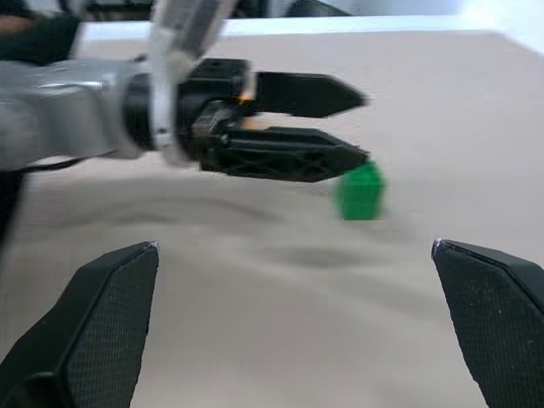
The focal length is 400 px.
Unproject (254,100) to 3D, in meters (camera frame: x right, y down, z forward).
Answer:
(-0.012, -0.072, 0.281)

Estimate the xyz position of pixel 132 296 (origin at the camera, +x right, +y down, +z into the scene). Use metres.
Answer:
(-0.029, 0.020, 0.083)

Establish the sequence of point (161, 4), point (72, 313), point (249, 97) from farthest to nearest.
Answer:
point (249, 97) → point (161, 4) → point (72, 313)

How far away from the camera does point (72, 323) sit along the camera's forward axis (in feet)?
0.203

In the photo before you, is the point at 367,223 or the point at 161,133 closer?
the point at 161,133

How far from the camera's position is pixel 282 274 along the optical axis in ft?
0.885

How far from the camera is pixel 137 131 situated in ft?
0.794

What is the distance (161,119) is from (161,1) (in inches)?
2.38

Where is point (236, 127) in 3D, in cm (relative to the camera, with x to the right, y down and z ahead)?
(-2.0, -4.3, 22.4)

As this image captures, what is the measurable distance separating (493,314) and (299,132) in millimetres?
152

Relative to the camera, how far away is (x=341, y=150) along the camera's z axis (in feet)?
0.690

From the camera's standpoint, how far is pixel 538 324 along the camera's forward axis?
6.7 centimetres

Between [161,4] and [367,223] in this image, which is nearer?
[161,4]

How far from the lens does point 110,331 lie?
7.0cm

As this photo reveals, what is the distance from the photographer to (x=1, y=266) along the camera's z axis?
266 mm

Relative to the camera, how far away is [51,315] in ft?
0.210

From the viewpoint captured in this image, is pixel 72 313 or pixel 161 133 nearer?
pixel 72 313

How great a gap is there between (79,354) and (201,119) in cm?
18.0

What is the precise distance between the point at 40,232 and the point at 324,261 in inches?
8.29

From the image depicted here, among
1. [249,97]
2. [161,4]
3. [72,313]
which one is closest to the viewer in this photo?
[72,313]

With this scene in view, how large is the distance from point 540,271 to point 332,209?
0.808 feet

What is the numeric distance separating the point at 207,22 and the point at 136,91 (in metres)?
0.060

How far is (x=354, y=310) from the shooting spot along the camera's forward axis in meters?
0.248
